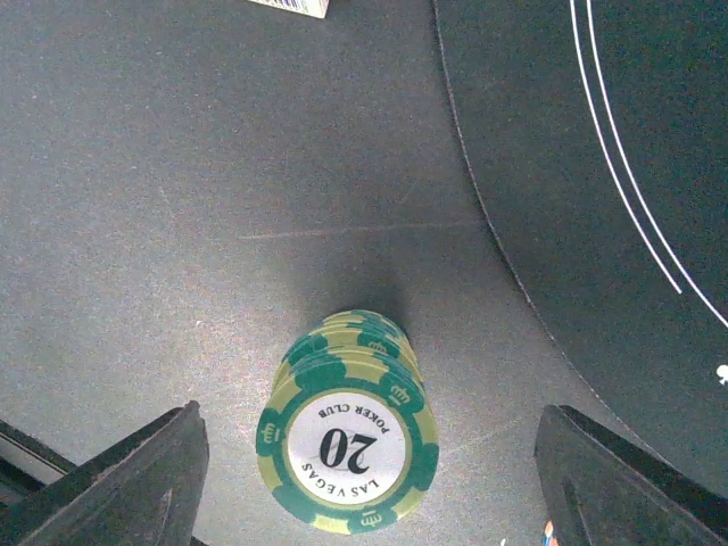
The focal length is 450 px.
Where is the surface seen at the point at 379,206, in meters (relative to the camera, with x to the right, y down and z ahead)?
(0.007, -0.024, 0.157)

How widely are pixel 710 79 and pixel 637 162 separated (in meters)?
0.04

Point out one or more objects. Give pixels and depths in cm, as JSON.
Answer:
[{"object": "black mat", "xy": [614, 172], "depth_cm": 15.2}]

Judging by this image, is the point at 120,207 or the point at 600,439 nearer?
the point at 600,439

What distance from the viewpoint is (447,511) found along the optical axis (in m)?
0.17

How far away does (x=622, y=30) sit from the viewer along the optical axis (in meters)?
0.15

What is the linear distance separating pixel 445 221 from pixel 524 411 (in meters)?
0.08

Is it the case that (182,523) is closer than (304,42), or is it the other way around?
(182,523)

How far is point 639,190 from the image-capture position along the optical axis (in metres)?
0.15

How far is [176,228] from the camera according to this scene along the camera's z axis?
15.9 cm

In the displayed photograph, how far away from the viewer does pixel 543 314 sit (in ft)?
0.52

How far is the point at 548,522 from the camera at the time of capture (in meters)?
0.17

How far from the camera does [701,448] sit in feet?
0.54

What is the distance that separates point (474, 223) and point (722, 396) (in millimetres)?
111

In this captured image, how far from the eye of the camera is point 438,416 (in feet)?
0.54

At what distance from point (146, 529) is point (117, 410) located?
0.353ft

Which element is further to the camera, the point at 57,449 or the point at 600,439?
the point at 57,449

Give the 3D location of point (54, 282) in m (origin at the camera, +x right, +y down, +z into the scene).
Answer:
(-0.112, 0.003, 0.162)
